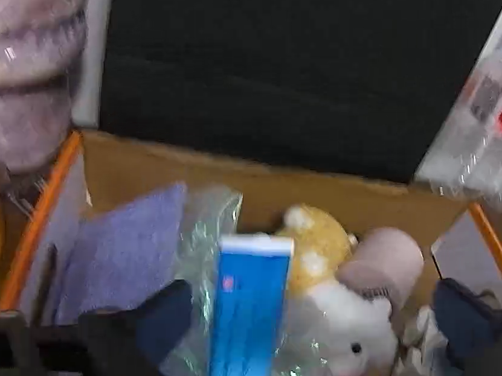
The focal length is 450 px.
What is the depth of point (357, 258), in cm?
32.0
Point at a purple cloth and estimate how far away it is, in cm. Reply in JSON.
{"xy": [126, 244], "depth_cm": 25.8}
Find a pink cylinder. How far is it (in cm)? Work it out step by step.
Pixel: (389, 258)
Endpoints: (355, 248), (417, 282)
Size in the image = √((417 - 355)² + (282 - 248)²) = 71 px
Physical size ≈ 5.3 cm
Depth = focal length · physical size / size in the image = 450 · 5.3 / 71 = 33.6 cm
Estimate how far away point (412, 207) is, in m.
0.377
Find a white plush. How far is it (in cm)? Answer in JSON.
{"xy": [355, 323], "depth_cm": 27.3}
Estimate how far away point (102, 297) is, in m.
0.227
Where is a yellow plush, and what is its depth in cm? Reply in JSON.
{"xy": [319, 244], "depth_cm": 30.9}
